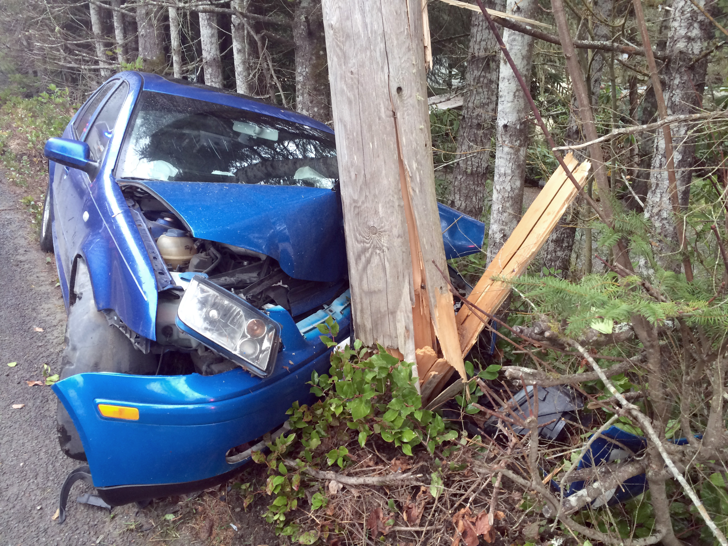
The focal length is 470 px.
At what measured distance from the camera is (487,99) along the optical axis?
5.25m

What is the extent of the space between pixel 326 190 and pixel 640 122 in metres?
3.26

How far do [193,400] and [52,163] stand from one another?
155 inches

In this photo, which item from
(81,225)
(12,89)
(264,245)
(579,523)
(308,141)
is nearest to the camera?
(579,523)

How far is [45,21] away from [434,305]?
14.7 meters

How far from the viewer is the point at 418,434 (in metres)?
2.31

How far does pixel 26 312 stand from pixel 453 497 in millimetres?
3974

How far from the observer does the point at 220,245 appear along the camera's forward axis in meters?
2.63

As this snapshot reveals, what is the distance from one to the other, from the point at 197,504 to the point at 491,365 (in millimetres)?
1710

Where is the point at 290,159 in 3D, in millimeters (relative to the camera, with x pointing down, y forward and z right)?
(-823, 3389, -530)

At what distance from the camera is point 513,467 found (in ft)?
7.36

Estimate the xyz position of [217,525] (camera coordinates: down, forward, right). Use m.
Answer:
(1.26, 2.33, -0.73)

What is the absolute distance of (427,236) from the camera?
7.95ft

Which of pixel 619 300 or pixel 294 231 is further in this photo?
pixel 294 231

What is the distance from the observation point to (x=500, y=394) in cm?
280

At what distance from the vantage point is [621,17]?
379 cm

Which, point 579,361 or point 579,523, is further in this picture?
point 579,361

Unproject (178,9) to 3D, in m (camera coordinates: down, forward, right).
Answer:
(-3.66, 6.52, -2.58)

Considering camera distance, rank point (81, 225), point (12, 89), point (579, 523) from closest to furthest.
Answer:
point (579, 523) → point (81, 225) → point (12, 89)

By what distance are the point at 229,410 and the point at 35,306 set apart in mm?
3229

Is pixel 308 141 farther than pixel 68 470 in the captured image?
Yes

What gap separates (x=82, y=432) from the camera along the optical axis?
200 centimetres

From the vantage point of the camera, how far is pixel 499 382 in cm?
286
